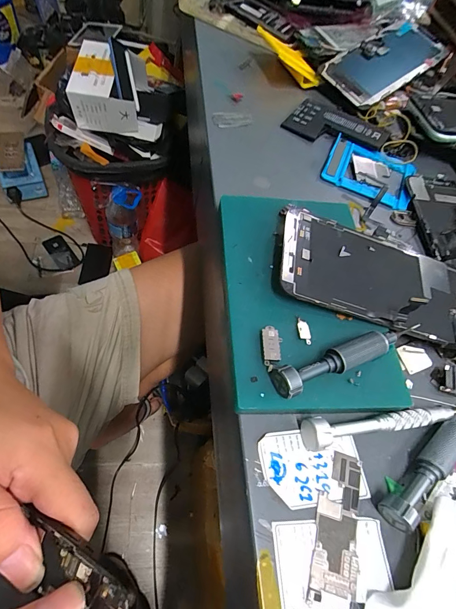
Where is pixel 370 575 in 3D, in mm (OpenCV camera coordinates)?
(72, 139, 167)

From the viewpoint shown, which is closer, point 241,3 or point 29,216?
point 241,3

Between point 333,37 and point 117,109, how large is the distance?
1.694 ft

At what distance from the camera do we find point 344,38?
40.3 centimetres

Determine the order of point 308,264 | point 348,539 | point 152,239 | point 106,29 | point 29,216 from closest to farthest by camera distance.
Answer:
point 348,539, point 308,264, point 152,239, point 29,216, point 106,29

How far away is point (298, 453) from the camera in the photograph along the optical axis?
191 millimetres

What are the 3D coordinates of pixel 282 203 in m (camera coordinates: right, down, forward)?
(0.041, -0.077, 0.263)

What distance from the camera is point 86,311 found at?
1.378 feet

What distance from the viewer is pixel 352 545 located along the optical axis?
171 millimetres

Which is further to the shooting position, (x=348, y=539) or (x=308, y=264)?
(x=308, y=264)

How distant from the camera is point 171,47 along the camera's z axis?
1.19 m

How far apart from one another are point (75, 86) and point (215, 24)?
462mm

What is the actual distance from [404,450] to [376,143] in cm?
28.1

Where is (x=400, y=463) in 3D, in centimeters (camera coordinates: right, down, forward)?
(10.2, 9.6, 20.0)

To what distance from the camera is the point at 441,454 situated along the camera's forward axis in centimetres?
19.1

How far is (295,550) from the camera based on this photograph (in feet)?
0.54

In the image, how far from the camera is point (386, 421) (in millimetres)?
201

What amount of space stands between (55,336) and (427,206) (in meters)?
0.43

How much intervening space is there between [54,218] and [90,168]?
16.88 inches

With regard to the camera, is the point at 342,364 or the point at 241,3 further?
the point at 241,3

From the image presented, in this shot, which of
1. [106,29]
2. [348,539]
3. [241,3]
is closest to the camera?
[348,539]

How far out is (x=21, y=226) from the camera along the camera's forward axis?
1068 mm

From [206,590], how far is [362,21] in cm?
100.9
